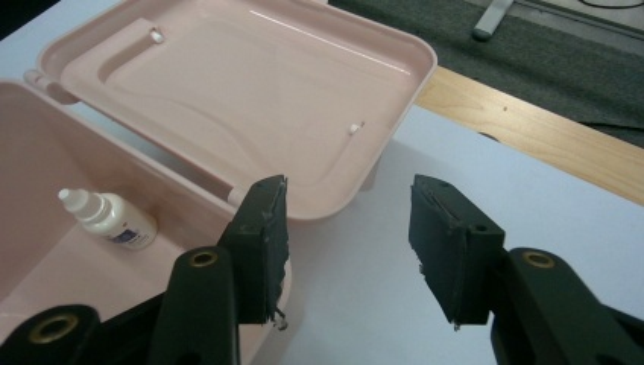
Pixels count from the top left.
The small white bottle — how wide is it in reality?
Roughly 2.8 cm.

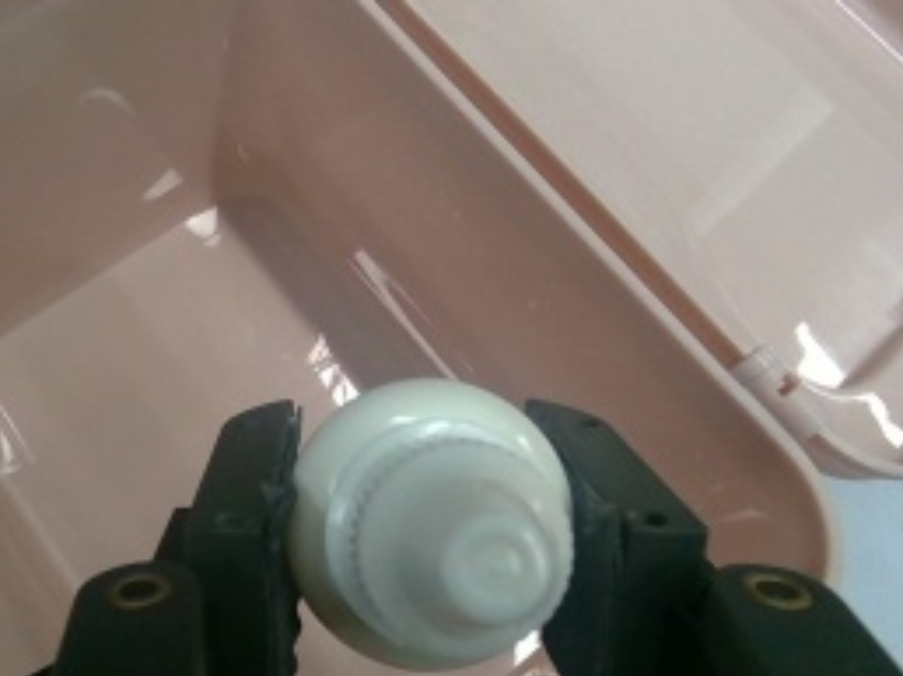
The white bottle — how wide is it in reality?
Roughly 2.9 cm.

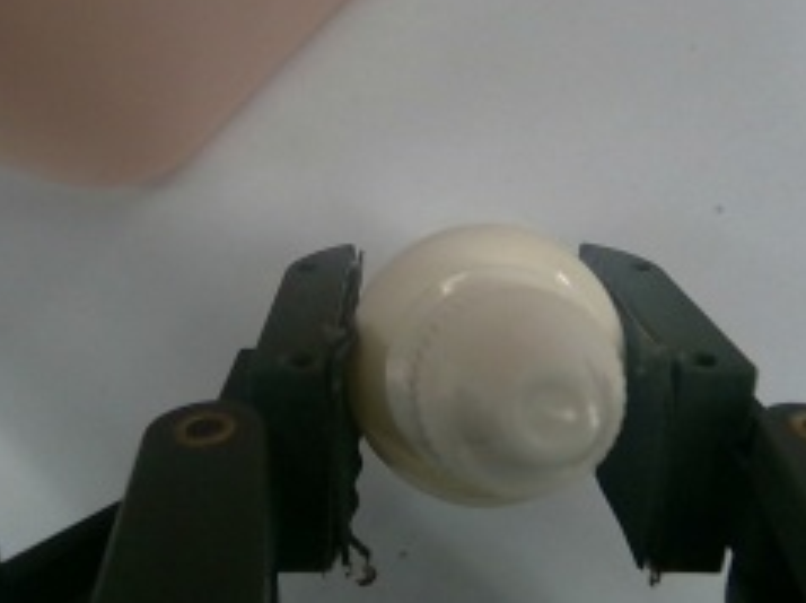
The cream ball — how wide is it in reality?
Roughly 2.9 cm.

